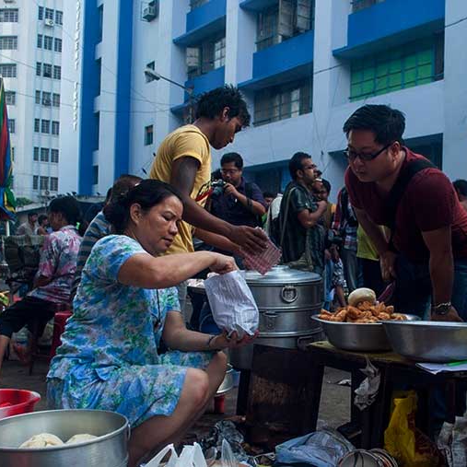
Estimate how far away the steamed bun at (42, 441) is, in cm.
187.6
